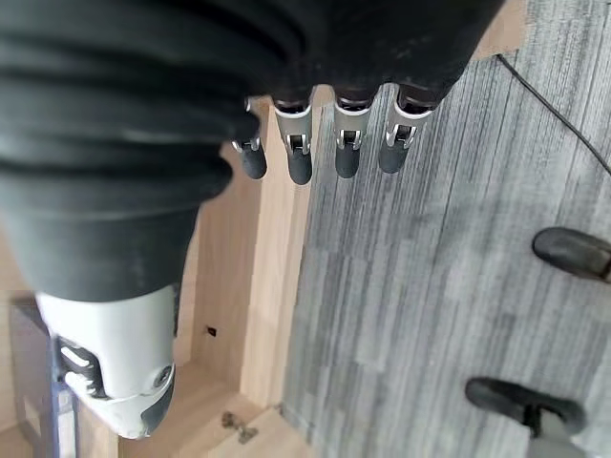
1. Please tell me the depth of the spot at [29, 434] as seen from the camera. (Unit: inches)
Estimated at 25.1 in.
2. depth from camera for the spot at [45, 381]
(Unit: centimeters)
Maybe 55.3 cm.
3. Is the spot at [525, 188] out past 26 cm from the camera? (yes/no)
Yes
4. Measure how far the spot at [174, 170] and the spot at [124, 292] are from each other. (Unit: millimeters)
The distance is about 29 mm.
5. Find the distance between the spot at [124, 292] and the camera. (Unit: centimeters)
I'd estimate 6.6 cm.
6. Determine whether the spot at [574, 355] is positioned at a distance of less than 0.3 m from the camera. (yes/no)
No
